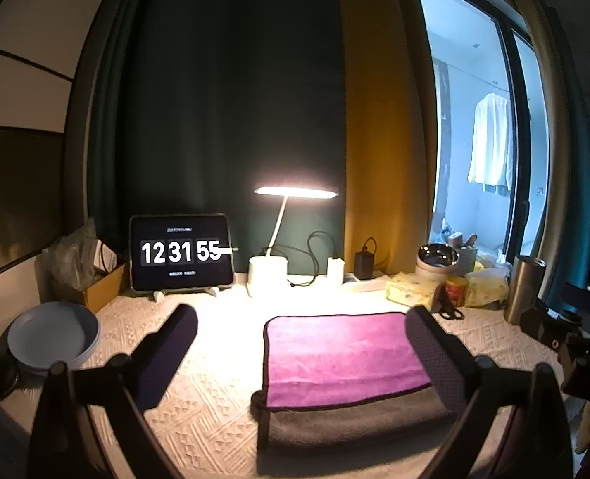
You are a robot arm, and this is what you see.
- Please report the distance between the lens and point (390, 316). Measure in centimetres. Tell me briefly.
- Somewhere near 49.3 centimeters.
- Point (481, 215) is it farther from camera than point (198, 125)?
- yep
- Which would the camera see as farther away: point (440, 150) or point (392, 273)? Tell me briefly.
- Point (440, 150) is more distant.
